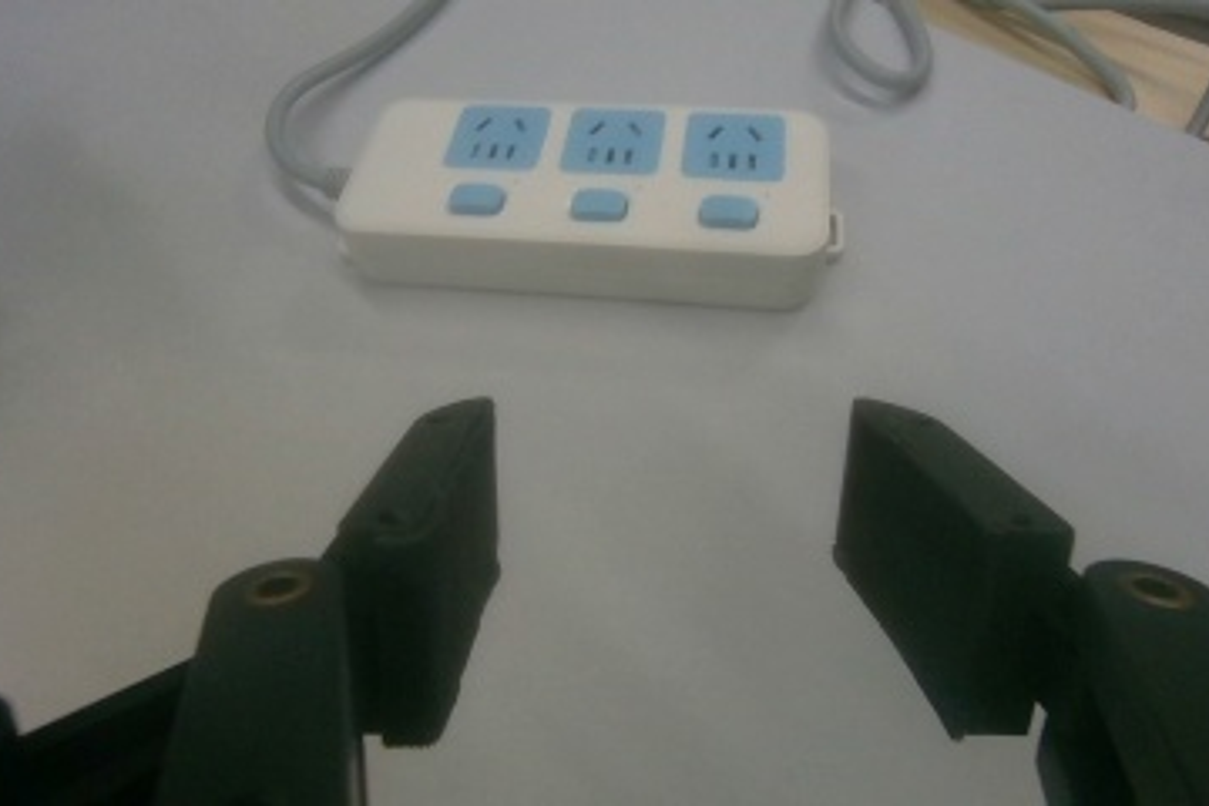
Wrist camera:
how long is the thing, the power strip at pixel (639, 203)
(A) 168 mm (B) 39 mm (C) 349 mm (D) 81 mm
(A)
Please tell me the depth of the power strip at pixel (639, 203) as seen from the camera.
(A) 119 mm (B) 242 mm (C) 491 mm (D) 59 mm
(B)
